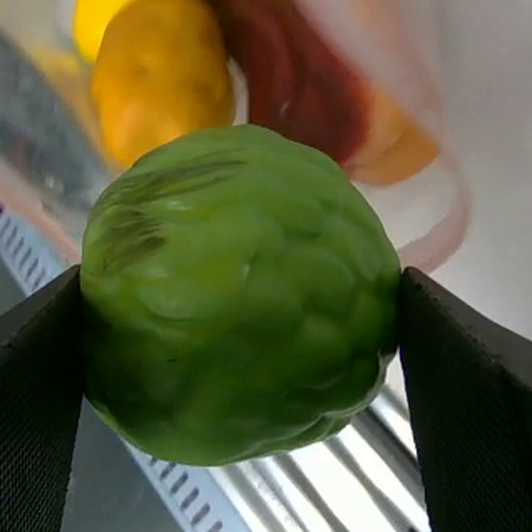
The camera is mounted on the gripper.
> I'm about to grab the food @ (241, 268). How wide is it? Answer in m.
approximately 0.063 meters
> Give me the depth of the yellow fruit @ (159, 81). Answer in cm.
approximately 26.7 centimeters
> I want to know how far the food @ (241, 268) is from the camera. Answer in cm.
approximately 11.7 centimeters
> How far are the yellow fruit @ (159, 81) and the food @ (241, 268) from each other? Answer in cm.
approximately 16.9 centimeters
